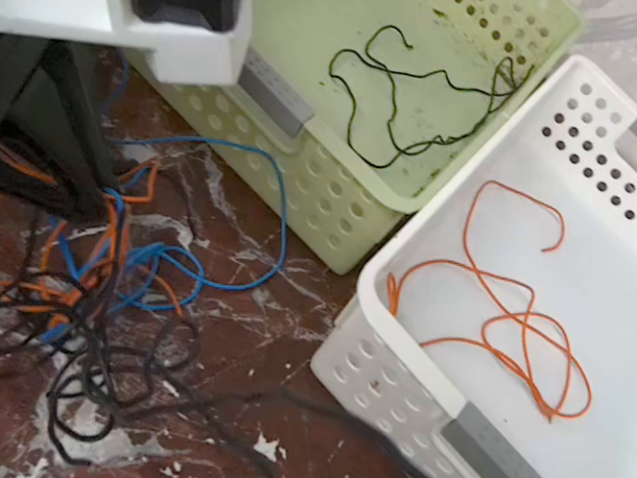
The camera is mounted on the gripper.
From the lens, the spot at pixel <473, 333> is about three hundred eighty-five millimetres away.
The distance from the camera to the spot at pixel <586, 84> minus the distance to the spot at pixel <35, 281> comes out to one hundred twenty-seven millimetres.
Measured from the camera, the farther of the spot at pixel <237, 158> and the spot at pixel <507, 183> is the spot at pixel <507, 183>.
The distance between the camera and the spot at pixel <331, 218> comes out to three hundred forty-five millimetres.
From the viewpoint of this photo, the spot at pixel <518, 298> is four hundred eleven millimetres away.
